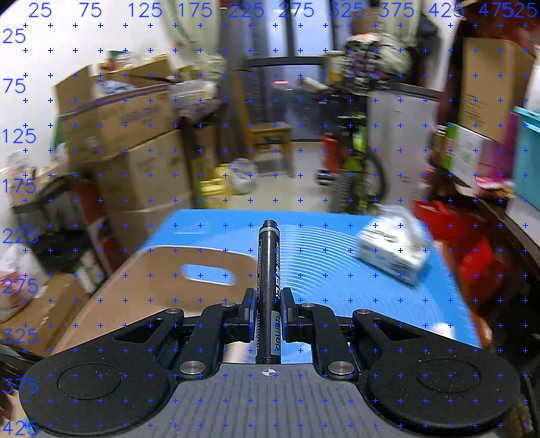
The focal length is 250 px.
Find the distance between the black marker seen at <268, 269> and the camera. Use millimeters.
133 millimeters
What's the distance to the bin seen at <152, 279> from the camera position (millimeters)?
361 millimeters
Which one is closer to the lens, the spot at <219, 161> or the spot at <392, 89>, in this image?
the spot at <392, 89>
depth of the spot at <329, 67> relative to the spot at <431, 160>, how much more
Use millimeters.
1074 millimeters
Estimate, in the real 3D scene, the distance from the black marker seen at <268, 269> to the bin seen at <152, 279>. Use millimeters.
298 millimeters
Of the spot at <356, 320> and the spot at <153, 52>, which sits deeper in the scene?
the spot at <153, 52>
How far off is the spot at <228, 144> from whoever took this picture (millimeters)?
2003 millimeters
